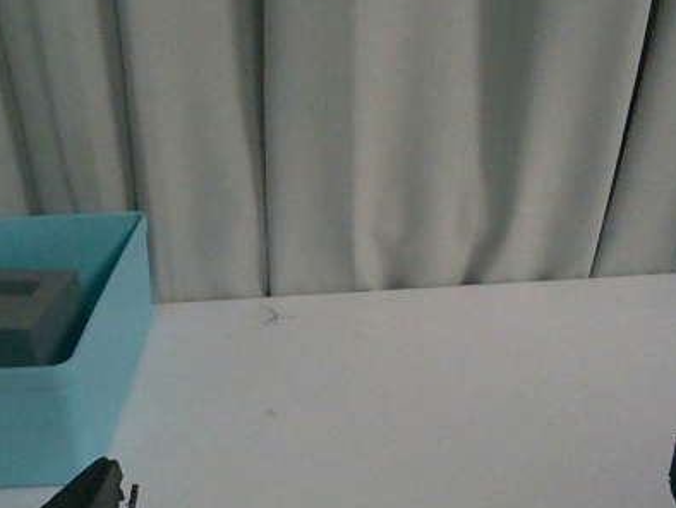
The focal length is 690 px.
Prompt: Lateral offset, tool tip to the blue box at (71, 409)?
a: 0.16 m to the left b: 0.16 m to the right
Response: a

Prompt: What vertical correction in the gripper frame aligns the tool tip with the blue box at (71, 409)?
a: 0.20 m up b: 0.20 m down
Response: b

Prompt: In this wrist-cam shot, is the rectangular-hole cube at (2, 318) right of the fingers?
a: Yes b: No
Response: b

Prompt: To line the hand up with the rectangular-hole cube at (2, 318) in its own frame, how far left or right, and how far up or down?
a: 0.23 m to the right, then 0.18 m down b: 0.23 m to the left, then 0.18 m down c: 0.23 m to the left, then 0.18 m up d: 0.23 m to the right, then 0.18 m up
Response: b

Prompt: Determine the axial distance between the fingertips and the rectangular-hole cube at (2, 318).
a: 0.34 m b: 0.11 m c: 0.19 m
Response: a

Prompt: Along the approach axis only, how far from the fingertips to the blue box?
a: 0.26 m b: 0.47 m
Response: a

